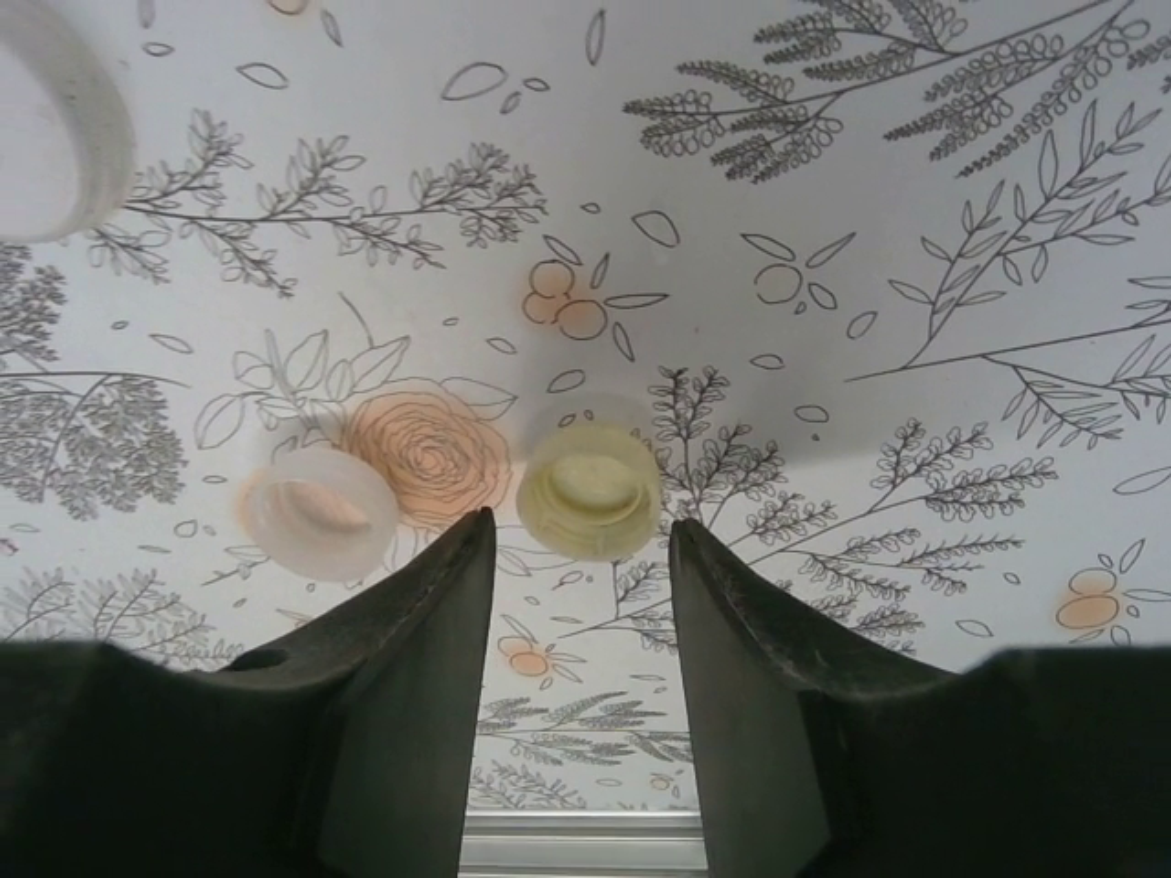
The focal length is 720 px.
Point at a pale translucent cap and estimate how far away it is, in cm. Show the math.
Position in the image: (319, 511)
Endpoints: (256, 480), (388, 546)
Apparent size = √((388 − 256)² + (546 − 480)²) = 148 px
Physical size ≈ 3.3 cm
Depth = focal length × physical size ÷ apparent size = 720 × 3.3 ÷ 148 = 16.1 cm
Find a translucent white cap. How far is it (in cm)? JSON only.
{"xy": [66, 136], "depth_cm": 12.0}
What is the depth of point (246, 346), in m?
0.152
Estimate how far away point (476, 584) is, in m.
0.124
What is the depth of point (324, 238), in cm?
13.6
